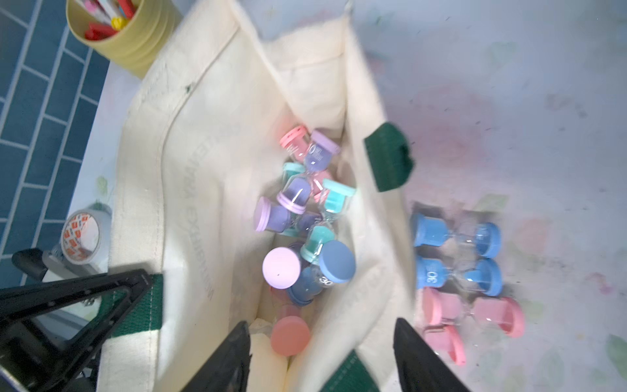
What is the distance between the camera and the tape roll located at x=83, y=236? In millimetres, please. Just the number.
409

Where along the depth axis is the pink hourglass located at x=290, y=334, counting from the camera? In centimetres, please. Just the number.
24.9

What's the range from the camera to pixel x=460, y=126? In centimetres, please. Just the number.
32.6

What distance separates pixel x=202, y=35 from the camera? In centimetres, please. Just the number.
15.7

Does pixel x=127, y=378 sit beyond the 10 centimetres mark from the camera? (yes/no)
yes

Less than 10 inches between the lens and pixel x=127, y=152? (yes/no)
yes

